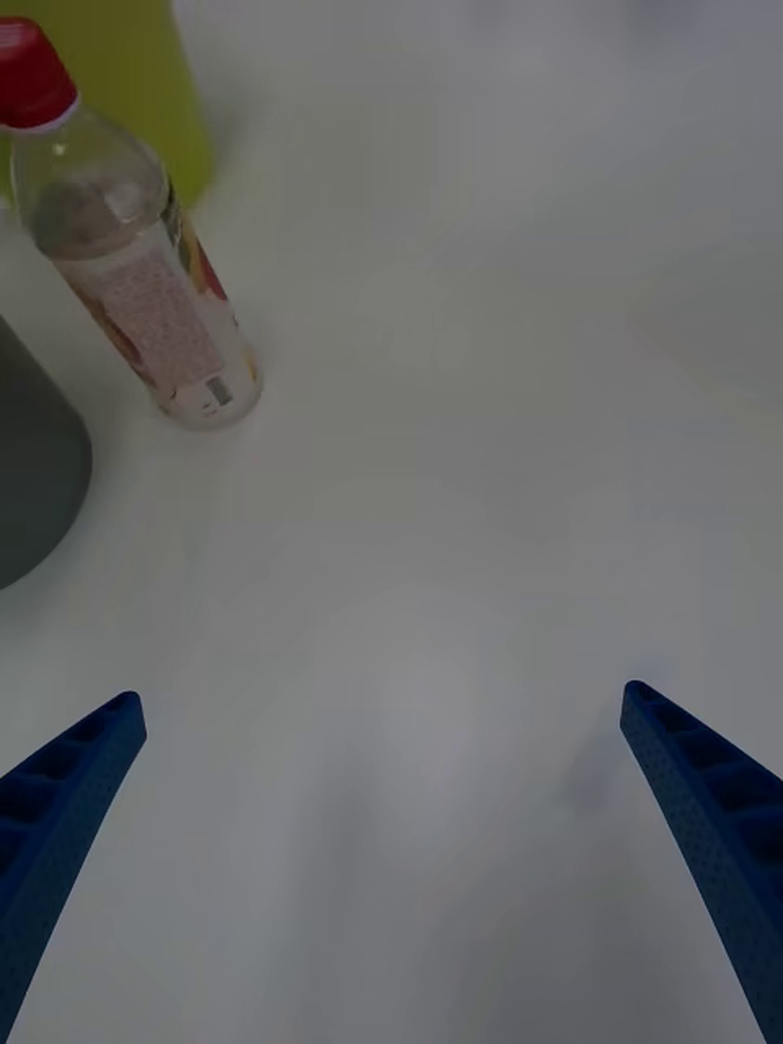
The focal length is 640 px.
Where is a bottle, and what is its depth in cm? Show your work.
Position in the image: (106, 212)
Edge pixels: (50, 258), (171, 187)
Apparent size = √((171 - 50)² + (258 - 187)²) = 140 px
Actual size ≈ 6.1 cm
Depth = focal length · actual size / apparent size = 640 · 6.1 / 140 = 27.9 cm
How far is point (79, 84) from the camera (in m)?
0.373
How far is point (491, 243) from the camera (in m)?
0.432
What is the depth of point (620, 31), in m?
0.503
